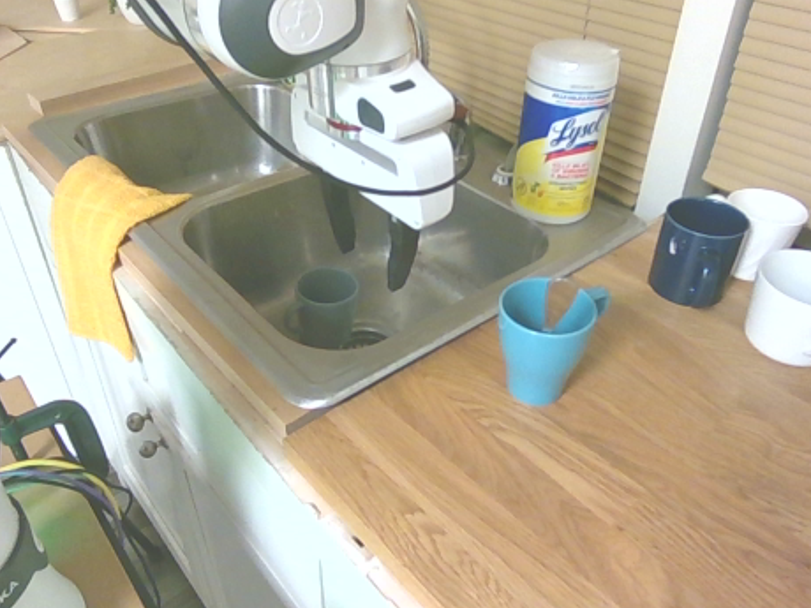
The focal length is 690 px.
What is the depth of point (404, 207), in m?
0.57
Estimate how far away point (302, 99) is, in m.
0.64
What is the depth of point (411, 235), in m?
0.62
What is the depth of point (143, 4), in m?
0.51
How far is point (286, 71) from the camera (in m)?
0.47
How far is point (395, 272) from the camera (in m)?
0.64
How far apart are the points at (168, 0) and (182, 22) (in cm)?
1.9
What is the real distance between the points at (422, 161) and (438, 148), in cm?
1.8
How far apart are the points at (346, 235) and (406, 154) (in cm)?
19.5
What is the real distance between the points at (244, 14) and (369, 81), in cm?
12.5
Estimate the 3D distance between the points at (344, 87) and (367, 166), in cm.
7.8
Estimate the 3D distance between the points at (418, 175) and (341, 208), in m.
0.17
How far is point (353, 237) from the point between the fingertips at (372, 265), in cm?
4.2
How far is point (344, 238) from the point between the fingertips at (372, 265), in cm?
4.3
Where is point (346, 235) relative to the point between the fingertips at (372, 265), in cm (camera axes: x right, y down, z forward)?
-2.7, -3.1, 1.4
